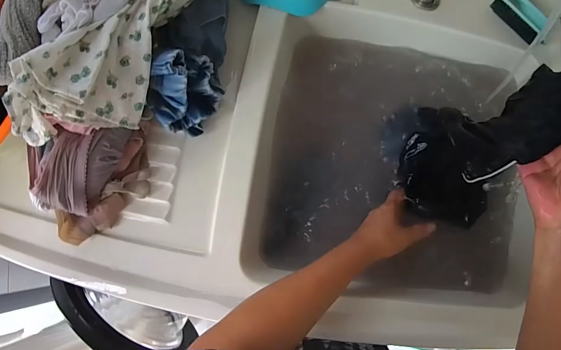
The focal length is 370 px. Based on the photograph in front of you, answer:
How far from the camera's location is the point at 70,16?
363mm

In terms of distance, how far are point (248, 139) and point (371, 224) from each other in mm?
200

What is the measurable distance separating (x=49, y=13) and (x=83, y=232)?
0.300 m

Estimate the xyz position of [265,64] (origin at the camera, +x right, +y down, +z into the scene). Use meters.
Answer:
(-0.024, -0.159, 0.513)

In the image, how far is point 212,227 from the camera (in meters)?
0.483

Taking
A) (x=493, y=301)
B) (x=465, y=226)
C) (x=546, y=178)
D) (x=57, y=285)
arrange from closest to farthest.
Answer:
(x=546, y=178)
(x=493, y=301)
(x=465, y=226)
(x=57, y=285)

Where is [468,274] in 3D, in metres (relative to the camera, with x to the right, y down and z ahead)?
(0.287, 0.153, 0.494)

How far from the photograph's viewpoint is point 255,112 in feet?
1.649

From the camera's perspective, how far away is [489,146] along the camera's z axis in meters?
0.310

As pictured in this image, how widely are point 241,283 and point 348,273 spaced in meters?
0.144

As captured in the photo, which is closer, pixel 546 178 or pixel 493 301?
pixel 546 178

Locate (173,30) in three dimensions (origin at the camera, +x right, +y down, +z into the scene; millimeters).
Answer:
(-153, -201, 469)

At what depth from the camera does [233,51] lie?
1.742ft

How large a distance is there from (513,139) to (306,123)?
33.4 centimetres

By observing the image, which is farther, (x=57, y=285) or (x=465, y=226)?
(x=57, y=285)

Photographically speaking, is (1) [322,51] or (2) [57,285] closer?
(1) [322,51]

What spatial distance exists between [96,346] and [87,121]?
0.521 meters

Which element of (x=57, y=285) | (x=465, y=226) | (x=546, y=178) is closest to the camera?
(x=546, y=178)

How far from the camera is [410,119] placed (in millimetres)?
554

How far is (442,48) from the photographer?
1.771 feet

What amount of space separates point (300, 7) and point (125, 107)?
0.287 meters

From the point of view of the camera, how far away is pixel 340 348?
0.458 metres

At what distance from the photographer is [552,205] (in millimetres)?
247
